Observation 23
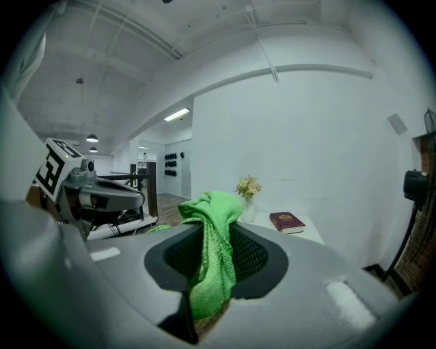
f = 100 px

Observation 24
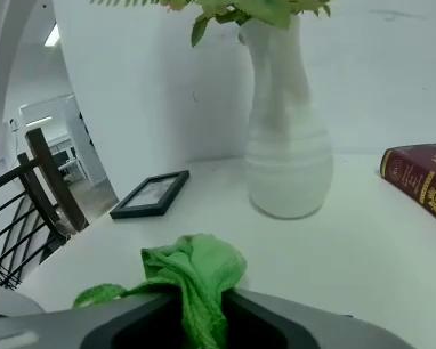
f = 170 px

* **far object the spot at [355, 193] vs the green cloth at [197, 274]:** spot at [355, 193]
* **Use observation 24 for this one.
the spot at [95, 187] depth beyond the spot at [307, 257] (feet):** 11.6
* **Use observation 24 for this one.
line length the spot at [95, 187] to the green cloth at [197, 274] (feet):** 15.3
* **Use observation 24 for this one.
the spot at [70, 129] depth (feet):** 11.2
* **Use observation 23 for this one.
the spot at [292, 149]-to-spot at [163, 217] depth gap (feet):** 5.0
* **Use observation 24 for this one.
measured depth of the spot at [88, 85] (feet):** 1.7
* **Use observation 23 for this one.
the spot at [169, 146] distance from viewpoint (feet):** 14.9
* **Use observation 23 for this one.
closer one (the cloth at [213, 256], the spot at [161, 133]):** cloth at [213, 256]
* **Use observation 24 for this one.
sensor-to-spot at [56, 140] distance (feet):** 10.8
